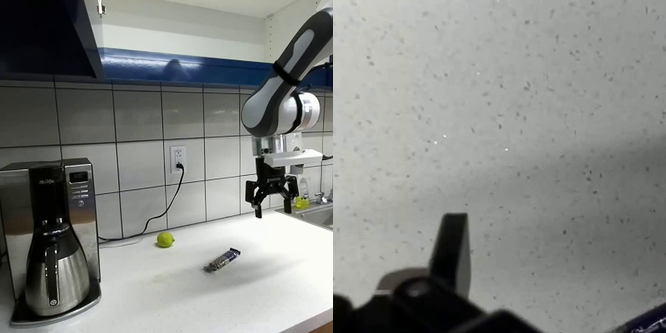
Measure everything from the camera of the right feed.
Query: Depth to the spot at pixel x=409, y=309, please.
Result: ~0.106 meters
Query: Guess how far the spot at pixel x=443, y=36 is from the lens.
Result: ~0.340 meters
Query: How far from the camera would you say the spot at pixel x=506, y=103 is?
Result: ~0.348 meters
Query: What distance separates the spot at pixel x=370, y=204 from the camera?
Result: ~0.369 meters
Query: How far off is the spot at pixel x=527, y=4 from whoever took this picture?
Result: ~0.333 meters
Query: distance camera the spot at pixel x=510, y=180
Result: ~0.360 meters
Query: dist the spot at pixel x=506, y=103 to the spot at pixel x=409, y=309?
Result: ~0.252 meters
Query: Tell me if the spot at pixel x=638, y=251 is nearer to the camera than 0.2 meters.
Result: no
